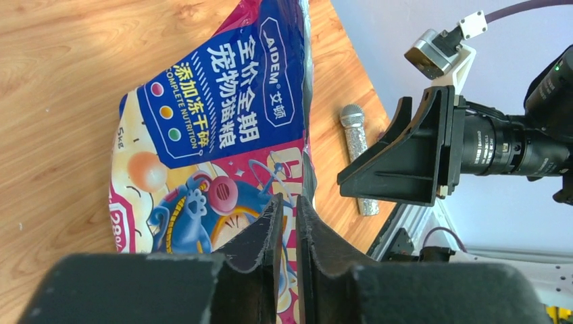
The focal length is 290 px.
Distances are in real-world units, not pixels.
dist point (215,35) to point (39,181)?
~0.250 m

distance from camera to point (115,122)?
~0.360 m

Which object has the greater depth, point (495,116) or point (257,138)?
point (495,116)

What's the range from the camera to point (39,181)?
~0.307 m

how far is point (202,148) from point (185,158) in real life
~0.024 m

